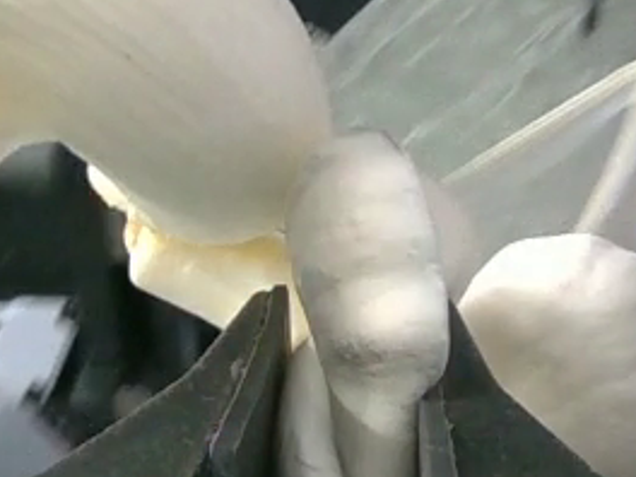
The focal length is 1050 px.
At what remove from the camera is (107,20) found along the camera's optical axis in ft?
0.385

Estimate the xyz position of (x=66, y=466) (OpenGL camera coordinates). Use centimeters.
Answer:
(-2.0, -1.8, -8.7)

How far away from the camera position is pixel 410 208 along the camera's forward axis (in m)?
0.112

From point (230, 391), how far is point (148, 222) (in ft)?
0.149

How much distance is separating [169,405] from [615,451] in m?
0.053

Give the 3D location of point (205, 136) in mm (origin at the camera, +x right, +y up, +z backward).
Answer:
(-13, 12, -126)

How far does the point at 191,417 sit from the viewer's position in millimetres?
97

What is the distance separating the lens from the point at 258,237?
14.1cm

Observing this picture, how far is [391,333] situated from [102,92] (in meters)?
0.045

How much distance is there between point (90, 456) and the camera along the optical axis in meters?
0.090

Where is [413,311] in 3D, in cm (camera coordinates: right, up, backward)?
(1.0, -0.7, -10.6)

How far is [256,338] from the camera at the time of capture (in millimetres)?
122

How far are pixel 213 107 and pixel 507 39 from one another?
0.581 meters

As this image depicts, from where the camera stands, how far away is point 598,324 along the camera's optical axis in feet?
0.396

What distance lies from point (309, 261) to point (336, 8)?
0.295 metres

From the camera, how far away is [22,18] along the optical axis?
0.116 meters

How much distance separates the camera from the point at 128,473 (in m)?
0.084

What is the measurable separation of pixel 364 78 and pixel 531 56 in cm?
15.2
